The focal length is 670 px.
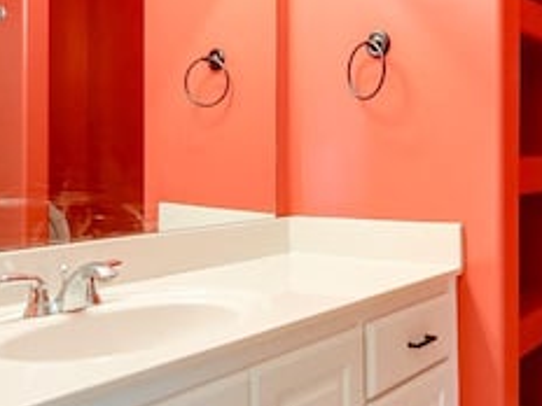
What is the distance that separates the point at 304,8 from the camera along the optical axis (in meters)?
1.83

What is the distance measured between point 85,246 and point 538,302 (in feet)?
4.63

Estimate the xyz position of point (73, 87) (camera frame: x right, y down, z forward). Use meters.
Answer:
(-0.43, -0.26, 1.55)

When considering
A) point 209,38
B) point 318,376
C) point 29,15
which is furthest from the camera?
point 209,38

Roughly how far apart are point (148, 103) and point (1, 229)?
0.49 meters

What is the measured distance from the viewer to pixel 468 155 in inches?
60.1

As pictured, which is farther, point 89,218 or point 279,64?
point 279,64

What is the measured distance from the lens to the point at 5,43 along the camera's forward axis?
55.5 inches

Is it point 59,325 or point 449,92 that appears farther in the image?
point 449,92

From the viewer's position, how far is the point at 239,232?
1.77 m

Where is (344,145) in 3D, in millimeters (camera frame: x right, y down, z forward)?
(204, -156, 1766)

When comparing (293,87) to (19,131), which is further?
(293,87)

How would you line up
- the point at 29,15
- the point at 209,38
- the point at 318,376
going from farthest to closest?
1. the point at 209,38
2. the point at 29,15
3. the point at 318,376

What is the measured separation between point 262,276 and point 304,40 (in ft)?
2.24

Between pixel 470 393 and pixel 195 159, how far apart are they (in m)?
0.91

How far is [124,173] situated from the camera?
1.66 meters

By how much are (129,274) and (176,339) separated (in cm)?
26

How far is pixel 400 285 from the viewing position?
4.50 feet

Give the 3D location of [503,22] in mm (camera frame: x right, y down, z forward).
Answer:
(544, -422, 1471)

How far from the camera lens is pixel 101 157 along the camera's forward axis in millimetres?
1605

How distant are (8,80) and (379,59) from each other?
33.7 inches

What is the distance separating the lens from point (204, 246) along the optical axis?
1.70m

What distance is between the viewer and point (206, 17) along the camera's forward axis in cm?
181
